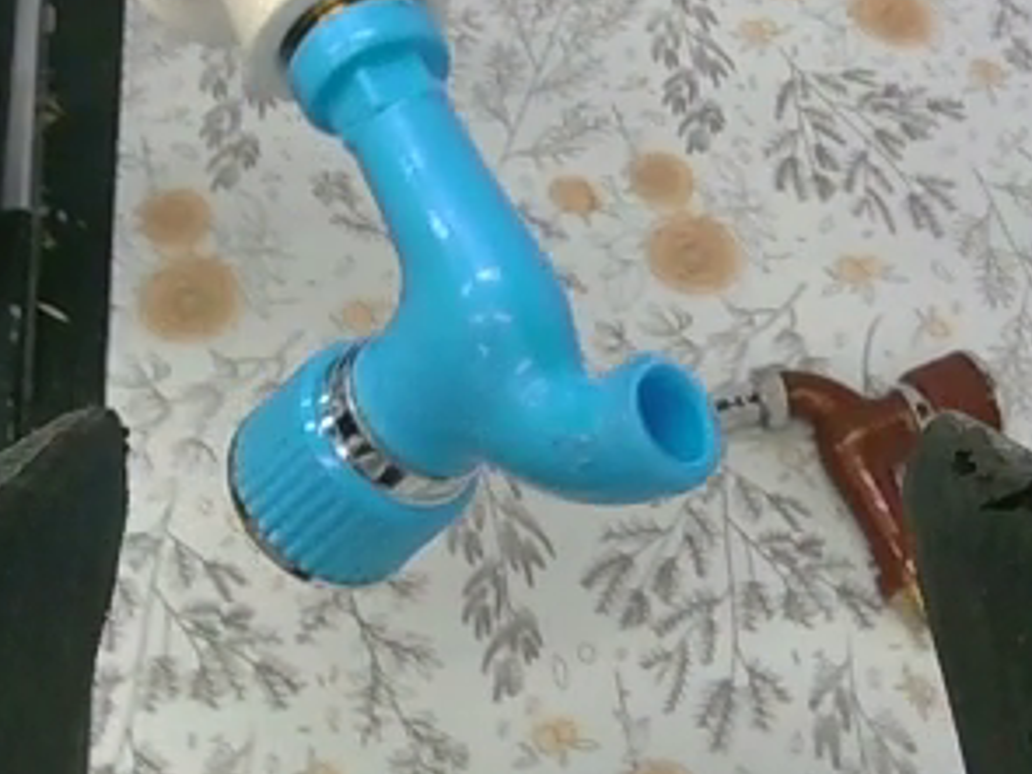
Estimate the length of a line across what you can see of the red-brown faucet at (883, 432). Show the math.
Actual span ≈ 6.9 cm
Edge pixels: (833, 478), (971, 354)
Apparent span = √((971 − 833)² + (478 − 354)²) = 186 px
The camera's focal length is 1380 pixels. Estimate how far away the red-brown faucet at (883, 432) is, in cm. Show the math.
Distance = focal length × actual span / apparent span = 1380 × 6.9 / 186 = 51.2 cm
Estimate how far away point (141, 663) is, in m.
0.449
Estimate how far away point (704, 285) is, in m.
0.554
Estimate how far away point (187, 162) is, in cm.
57.0
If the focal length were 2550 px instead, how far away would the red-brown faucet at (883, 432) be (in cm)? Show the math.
Distance = focal length × actual span / apparent span = 2550 × 6.9 / 186 = 94.6 cm
